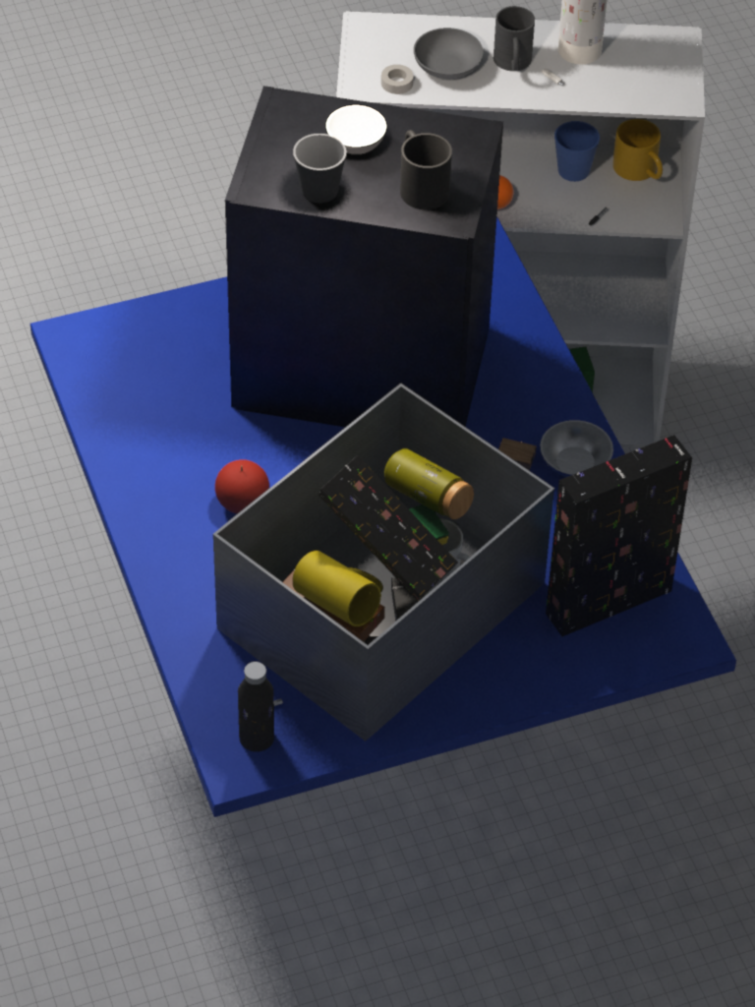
Input: In this picture, how far from the camera is the bowl at (357, 128)?
A) 9ft
B) 14ft
Output: B) 14ft
Input: please estimate depth for the bottle at (256, 709)
A) 13ft
B) 7ft
Output: A) 13ft
Input: between point (475, 374) and point (30, 586) which is further from camera
A) point (475, 374)
B) point (30, 586)
Output: B) point (30, 586)
Input: Tell me the distance from the camera to point (258, 707).
A) 13ft
B) 24ft
Output: A) 13ft
Input: Less than 7ft from the camera: is that where the mug at (338, 588) is?
A) Yes
B) No
Output: B) No
Input: Checking: how far is point (700, 266) from my camera right now?
A) 50ft
B) 31ft
C) 81ft
D) 19ft
Output: D) 19ft
Input: Work out how far point (271, 376) is from the camera's viewpoint.
A) 15ft
B) 30ft
Output: A) 15ft
Input: Given 10ft, is point (348, 356) nearer the camera than that?
A) No
B) Yes
Output: A) No
